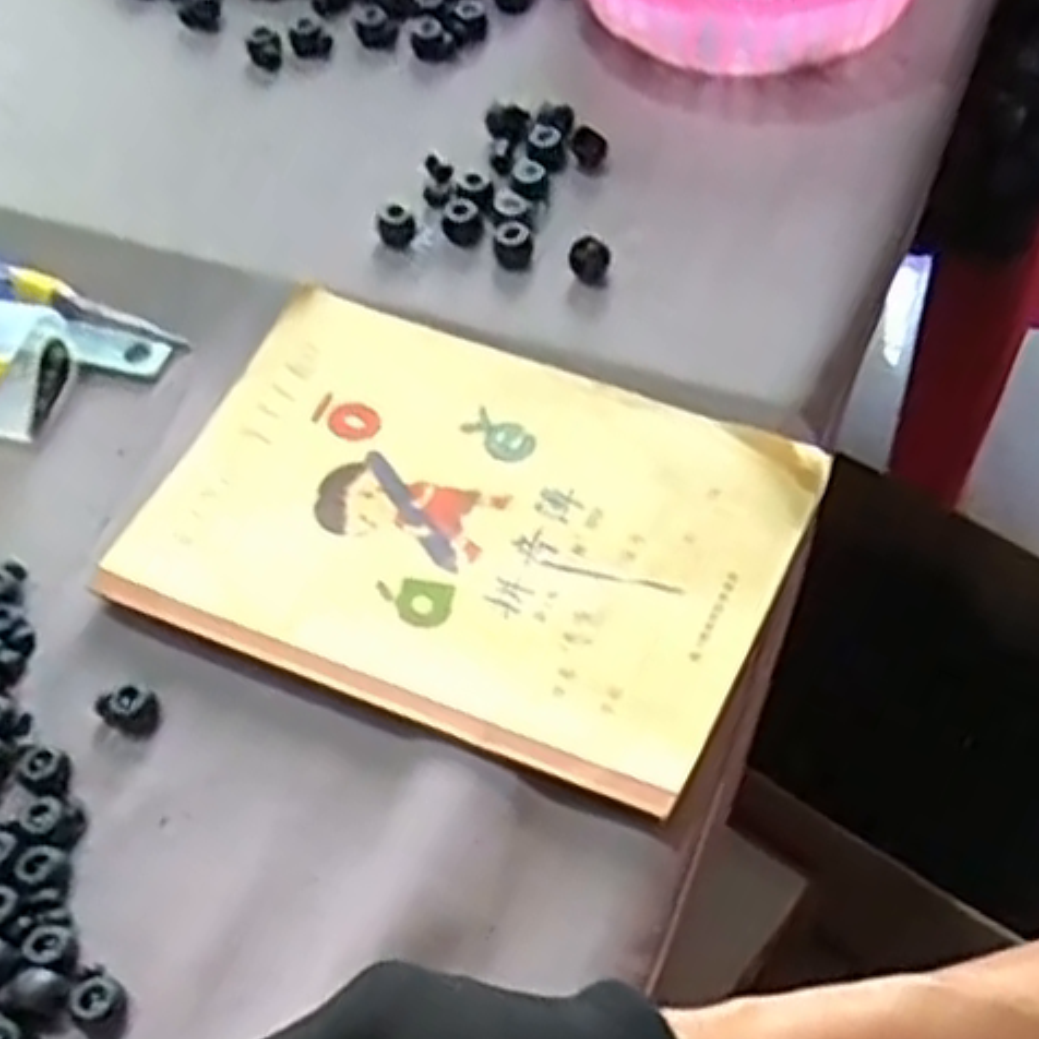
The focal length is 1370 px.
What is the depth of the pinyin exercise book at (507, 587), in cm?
45.4
